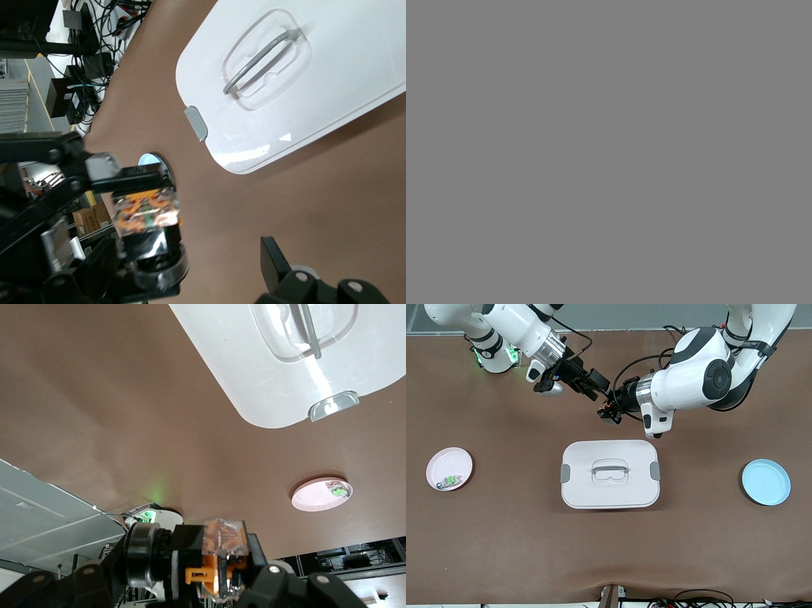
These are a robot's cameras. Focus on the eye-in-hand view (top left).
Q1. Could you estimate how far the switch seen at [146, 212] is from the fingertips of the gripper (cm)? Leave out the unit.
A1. 5

